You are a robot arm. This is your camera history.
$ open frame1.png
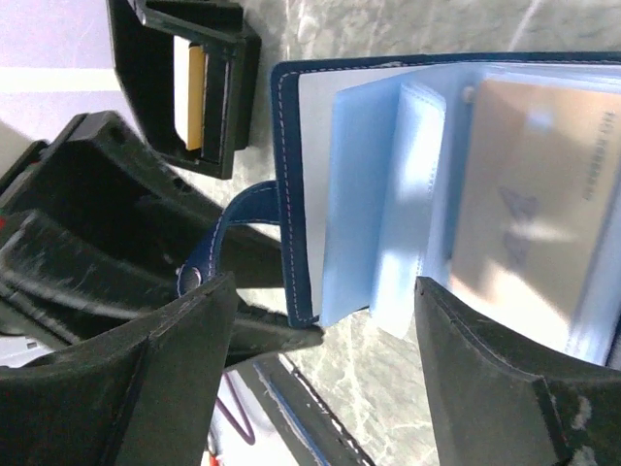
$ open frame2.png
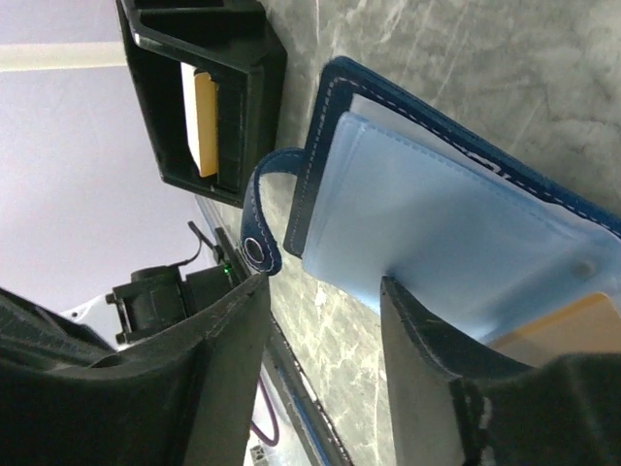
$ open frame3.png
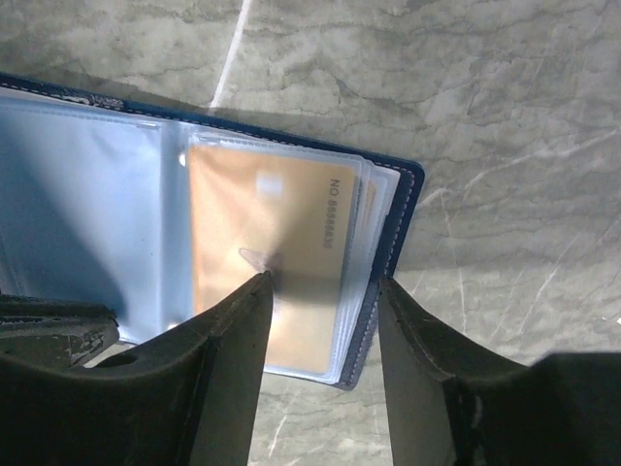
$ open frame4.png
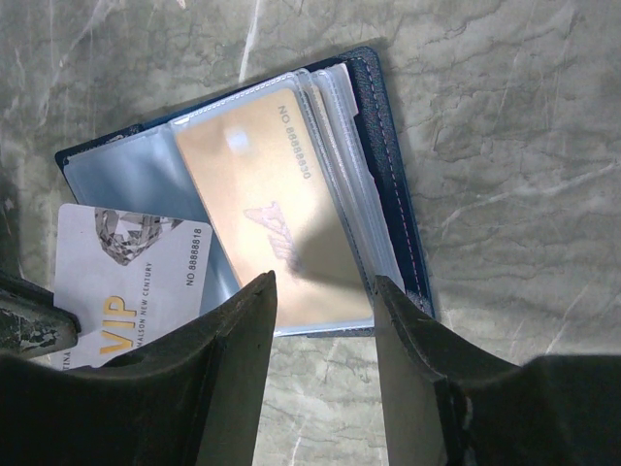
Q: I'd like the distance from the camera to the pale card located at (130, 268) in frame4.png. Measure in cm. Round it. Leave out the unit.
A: 17
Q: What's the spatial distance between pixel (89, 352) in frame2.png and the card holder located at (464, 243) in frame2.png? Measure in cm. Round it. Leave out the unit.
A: 14
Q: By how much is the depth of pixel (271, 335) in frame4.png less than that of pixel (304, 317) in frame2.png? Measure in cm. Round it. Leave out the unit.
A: 22
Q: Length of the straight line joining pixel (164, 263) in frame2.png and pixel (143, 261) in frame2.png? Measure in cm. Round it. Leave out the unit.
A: 4
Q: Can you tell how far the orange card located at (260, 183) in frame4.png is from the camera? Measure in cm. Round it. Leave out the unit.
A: 15
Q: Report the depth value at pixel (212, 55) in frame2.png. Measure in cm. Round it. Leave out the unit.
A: 22
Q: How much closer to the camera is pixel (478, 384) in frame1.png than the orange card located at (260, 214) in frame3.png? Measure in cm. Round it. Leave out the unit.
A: 7
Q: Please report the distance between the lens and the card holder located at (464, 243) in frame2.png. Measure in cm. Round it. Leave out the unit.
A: 11
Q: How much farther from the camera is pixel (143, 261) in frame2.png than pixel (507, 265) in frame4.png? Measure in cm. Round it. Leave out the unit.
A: 69
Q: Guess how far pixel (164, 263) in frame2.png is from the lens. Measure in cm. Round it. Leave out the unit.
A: 85
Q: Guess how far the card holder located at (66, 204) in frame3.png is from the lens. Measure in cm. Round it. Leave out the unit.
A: 15
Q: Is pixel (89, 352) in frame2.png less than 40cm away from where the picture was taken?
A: yes
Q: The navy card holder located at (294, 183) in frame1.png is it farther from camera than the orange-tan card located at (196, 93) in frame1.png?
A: no
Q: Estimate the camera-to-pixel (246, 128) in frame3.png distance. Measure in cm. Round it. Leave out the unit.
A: 14
